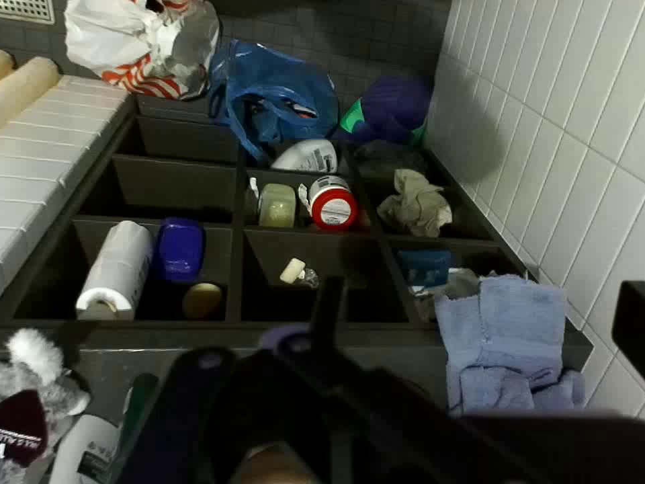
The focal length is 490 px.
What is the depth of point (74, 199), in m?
0.80
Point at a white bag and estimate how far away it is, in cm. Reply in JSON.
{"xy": [130, 62], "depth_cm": 108.3}
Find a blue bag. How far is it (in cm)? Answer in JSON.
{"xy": [273, 89], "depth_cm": 108.8}
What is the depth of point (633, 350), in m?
0.15
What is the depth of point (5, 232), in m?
0.63
